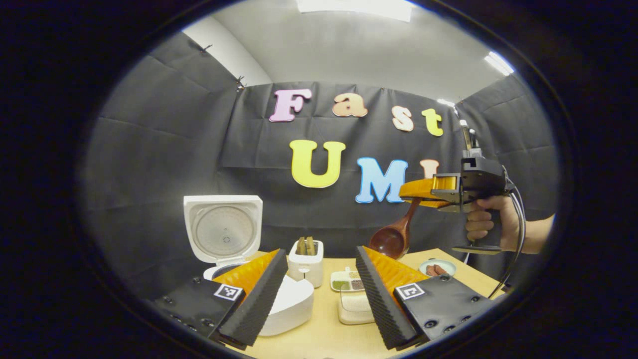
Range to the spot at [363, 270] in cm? 11.6 cm
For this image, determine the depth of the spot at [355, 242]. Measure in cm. 97.2 cm
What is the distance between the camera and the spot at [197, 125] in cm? 73.5 cm
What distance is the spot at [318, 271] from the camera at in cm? 55.3 cm
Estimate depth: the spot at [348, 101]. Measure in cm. 103.8 cm
